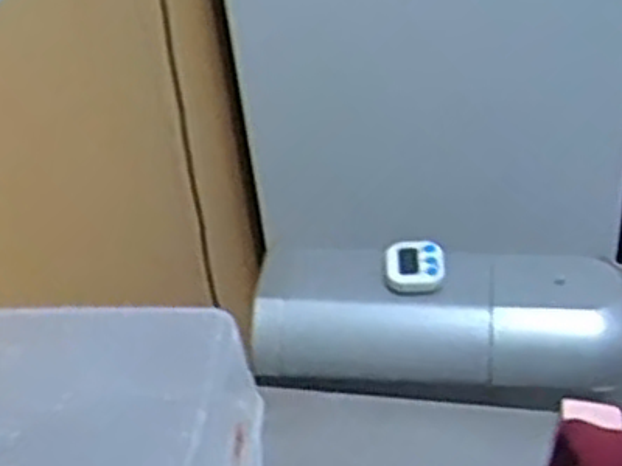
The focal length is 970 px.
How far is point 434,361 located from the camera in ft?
3.297

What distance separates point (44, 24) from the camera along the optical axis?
1.229 m

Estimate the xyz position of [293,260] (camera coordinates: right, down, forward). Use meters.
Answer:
(-0.019, 0.031, 1.102)

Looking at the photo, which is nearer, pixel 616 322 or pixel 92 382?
pixel 92 382

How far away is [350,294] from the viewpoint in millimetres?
1095

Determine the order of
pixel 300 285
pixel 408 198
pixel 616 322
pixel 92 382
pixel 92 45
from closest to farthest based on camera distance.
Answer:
pixel 92 382 < pixel 616 322 < pixel 300 285 < pixel 92 45 < pixel 408 198

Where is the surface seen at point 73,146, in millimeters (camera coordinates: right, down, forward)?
(-307, -112, 1321)

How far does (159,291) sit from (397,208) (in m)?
0.813

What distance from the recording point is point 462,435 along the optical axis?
2.654 feet

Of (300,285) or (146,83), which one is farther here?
(146,83)

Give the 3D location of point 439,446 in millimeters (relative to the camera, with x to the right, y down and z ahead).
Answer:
(108, 180, 806)

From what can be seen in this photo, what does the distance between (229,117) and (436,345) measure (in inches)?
26.01

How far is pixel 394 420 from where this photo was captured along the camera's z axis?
0.836m

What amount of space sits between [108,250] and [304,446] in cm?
64.7

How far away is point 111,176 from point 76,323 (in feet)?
1.957

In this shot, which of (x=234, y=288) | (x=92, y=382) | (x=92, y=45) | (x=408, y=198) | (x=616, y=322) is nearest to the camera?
(x=92, y=382)

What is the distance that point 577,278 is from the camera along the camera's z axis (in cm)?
100.7

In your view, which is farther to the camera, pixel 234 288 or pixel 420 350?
pixel 234 288

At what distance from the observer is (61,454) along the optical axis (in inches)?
27.78

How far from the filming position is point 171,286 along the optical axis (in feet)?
4.762

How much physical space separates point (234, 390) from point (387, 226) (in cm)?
139.4

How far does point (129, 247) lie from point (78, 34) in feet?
1.017

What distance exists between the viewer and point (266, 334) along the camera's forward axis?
3.352 feet
